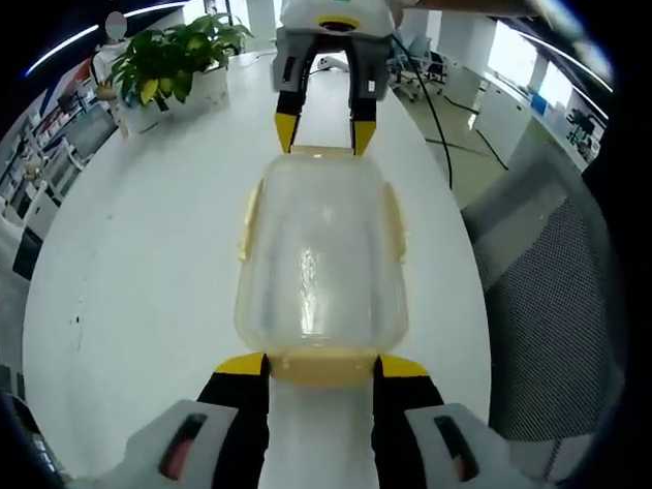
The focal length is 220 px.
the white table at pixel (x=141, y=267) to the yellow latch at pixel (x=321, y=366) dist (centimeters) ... 27.9
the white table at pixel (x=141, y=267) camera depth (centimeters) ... 21.9
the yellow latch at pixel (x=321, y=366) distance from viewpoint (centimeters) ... 10.3
